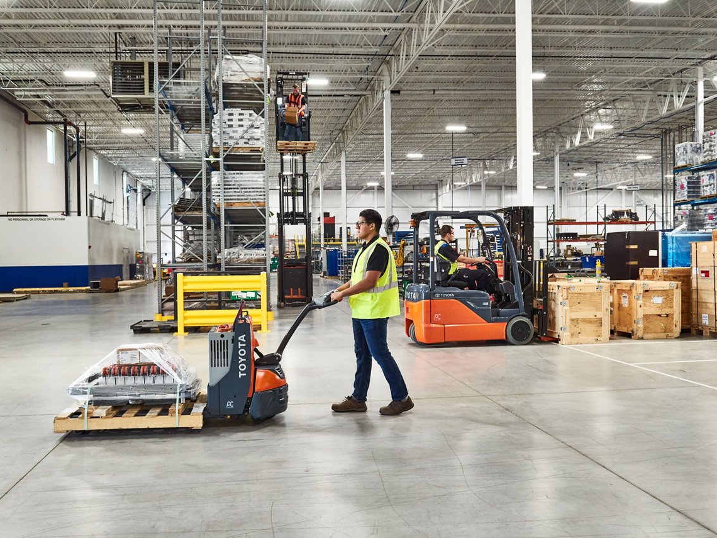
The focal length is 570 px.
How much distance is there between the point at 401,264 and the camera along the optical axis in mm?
16068

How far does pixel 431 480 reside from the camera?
3.50 metres

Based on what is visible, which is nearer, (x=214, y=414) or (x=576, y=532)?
(x=576, y=532)

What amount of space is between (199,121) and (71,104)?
14.5 m

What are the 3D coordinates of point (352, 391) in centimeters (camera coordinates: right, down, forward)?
(-6, 128, 592)

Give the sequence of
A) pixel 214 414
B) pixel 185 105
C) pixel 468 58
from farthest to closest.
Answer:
pixel 468 58 > pixel 185 105 > pixel 214 414

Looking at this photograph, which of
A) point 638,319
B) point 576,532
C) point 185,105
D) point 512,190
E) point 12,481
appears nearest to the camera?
point 576,532

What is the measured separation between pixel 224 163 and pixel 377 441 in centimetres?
938

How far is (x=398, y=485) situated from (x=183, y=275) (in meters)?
7.82

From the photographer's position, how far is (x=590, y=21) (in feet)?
54.5

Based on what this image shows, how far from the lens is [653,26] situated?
16.9 meters

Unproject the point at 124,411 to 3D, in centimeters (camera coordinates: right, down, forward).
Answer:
(-192, 117, 459)

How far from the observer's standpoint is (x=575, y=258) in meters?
27.8

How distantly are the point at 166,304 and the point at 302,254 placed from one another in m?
17.7

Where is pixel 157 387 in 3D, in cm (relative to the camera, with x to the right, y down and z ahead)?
(-169, 99, 471)

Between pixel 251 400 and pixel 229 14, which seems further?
pixel 229 14

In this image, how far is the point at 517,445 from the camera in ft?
13.8

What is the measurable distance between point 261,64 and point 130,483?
419 inches

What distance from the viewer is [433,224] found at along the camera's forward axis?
8.53 m

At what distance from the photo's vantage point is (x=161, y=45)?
19.1m

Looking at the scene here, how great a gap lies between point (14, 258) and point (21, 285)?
1163 millimetres

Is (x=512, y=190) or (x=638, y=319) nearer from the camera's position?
(x=638, y=319)

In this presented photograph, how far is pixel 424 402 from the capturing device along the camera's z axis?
215 inches
